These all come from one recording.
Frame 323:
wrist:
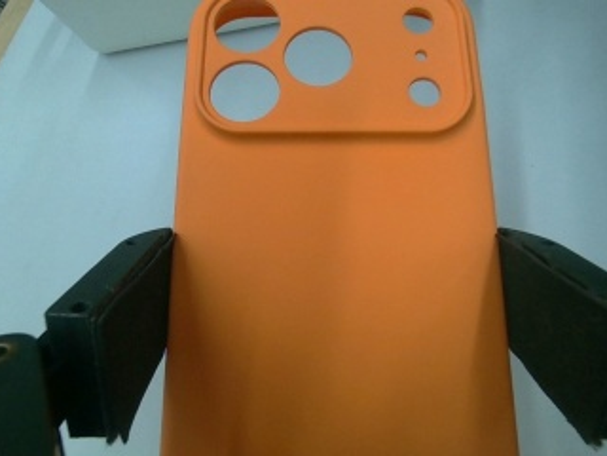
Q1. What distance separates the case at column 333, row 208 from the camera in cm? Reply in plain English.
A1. Roughly 8.7cm from the viewpoint.

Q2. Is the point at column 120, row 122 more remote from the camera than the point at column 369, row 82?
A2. yep

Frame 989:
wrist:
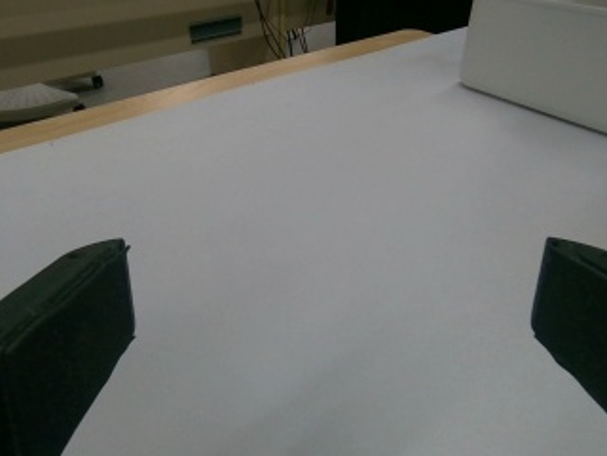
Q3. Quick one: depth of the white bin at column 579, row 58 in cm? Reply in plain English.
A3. It's roughly 35.8cm from the lens.

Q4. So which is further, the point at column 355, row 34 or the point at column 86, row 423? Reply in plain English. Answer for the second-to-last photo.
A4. The point at column 355, row 34, by depth.

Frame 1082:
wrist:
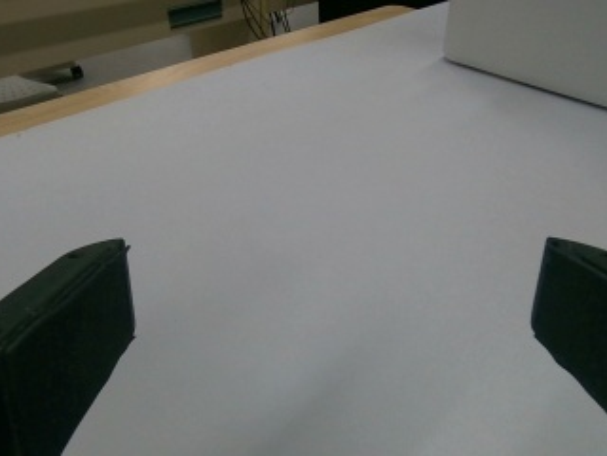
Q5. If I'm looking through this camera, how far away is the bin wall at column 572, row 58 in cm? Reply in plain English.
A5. Approximately 35.4cm.

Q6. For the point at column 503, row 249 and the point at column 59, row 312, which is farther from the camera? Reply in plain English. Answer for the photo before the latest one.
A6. The point at column 503, row 249 is further away.

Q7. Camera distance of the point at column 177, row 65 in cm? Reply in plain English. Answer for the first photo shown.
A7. Roughly 29.7cm.

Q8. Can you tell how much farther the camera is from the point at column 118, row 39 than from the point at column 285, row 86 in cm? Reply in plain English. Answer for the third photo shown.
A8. 92.2cm more distance.

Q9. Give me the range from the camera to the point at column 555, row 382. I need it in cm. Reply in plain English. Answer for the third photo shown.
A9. Close to 17.2cm.

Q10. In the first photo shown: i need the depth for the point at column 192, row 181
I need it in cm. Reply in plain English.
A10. Roughly 8.9cm from the viewpoint.

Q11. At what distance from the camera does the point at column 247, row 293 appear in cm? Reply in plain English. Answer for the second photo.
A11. 22.0cm, roughly.

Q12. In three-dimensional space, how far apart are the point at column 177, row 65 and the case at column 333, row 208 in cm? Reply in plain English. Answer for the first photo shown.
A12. Roughly 25.8cm.

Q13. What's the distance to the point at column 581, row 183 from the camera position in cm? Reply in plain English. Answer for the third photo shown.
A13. Approximately 27.8cm.

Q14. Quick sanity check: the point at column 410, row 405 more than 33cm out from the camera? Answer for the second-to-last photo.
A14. nope

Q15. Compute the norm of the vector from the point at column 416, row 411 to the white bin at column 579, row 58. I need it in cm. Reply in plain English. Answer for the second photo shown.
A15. 34.5cm

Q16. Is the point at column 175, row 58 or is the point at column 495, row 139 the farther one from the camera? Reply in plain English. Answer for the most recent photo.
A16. It would be the point at column 175, row 58.

